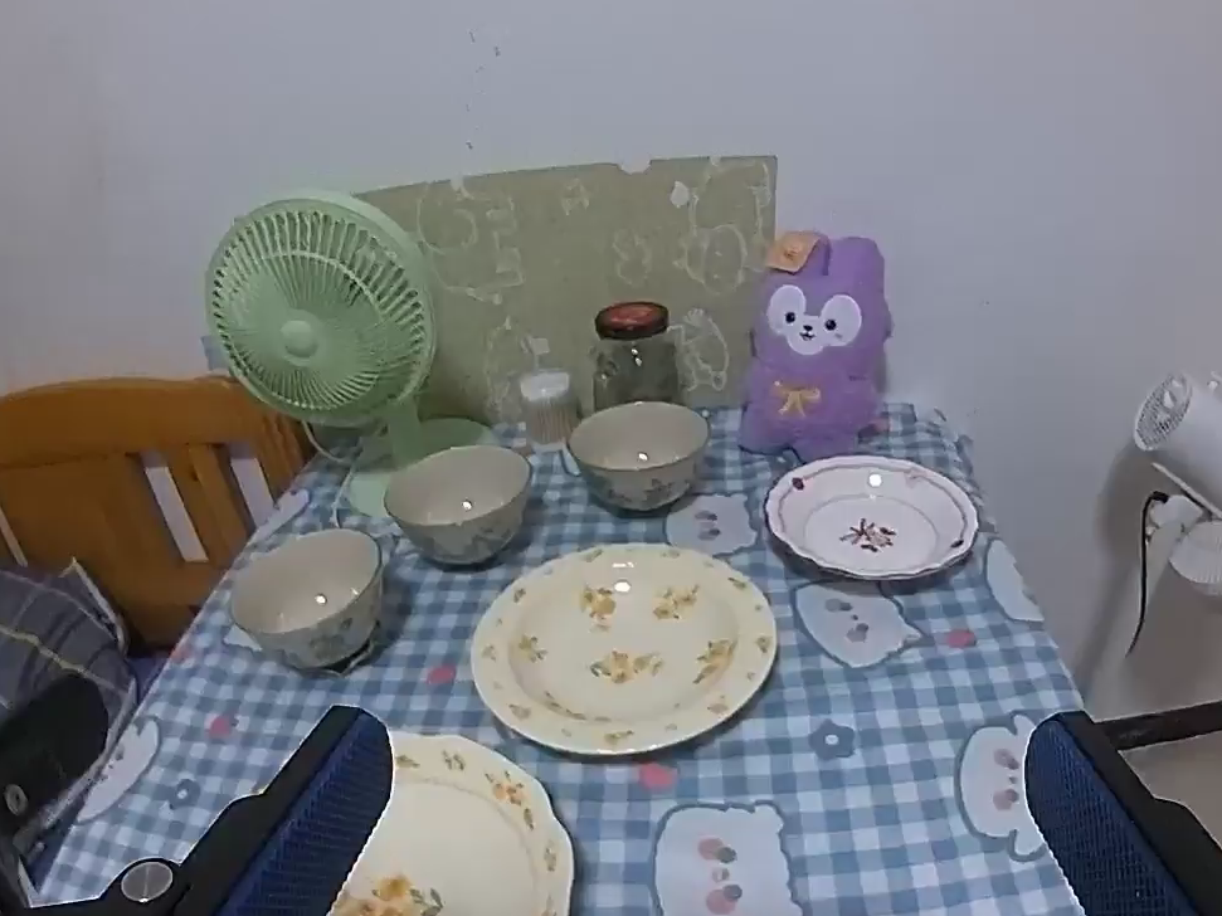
(1) From the camera's view, does putting your hand on the right side of the green fan and pushing move the green fan toward the jar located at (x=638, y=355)?
1. yes
2. no
Solution: 2.
(2) Suppose a pointer is wrongly resting on the green fan instead of the jar. To fix it, should it slide right or left in the picture?
1. right
2. left
Solution: 1.
(3) Would the claim that the jar is larger than the small plate located at (x=618, y=651) be incorrect for the real objects?
1. no
2. yes
Solution: 2.
(4) True or false: the small plate located at (x=618, y=651) is not larger than the jar in real life?
1. false
2. true
Solution: 1.
